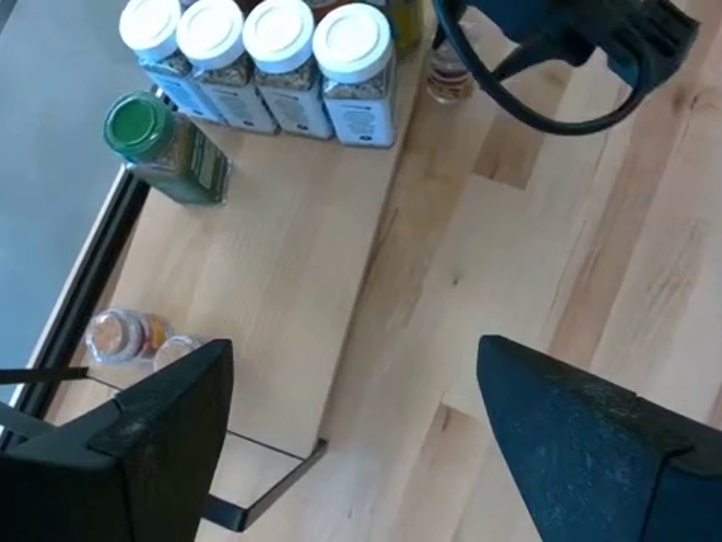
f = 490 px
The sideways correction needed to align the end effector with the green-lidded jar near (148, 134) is 4.2in to the left.
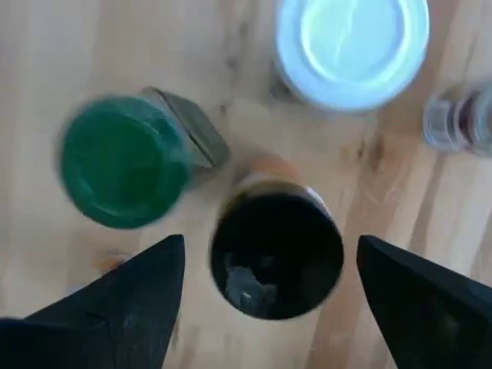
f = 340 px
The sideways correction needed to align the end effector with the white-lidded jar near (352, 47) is 0.9in to the right.
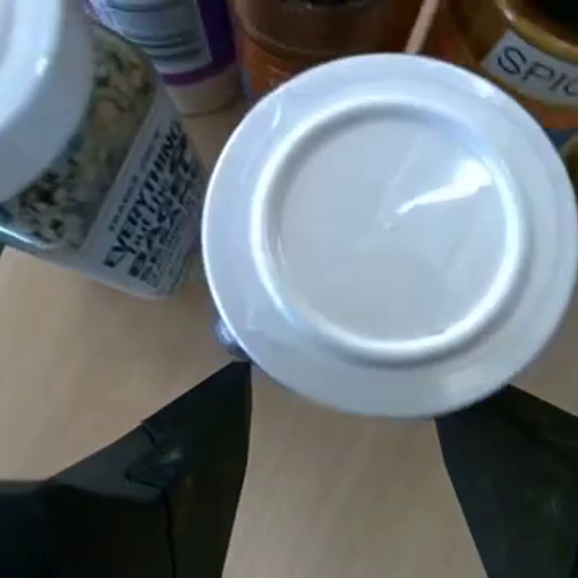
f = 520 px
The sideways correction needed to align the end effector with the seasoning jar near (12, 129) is 1.7in to the left.
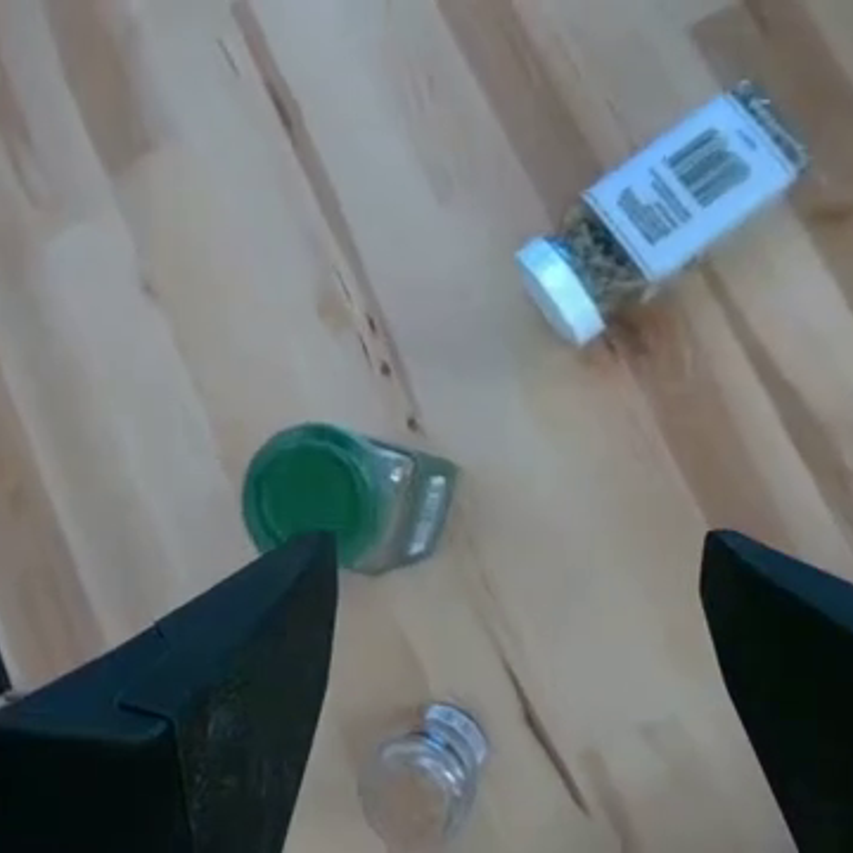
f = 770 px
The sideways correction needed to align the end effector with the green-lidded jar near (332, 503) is 1.8in to the left.
